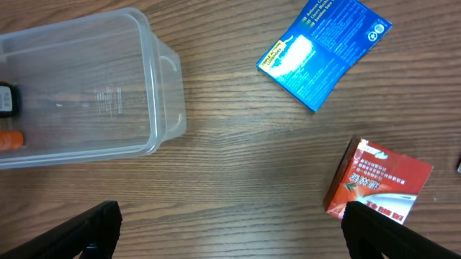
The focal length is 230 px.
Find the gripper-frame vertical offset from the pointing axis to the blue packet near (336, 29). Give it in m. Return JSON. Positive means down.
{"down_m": -0.065}
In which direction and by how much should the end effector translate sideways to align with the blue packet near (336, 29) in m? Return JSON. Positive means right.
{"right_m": 0.107}
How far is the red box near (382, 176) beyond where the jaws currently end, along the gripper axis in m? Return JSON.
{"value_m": 0.116}
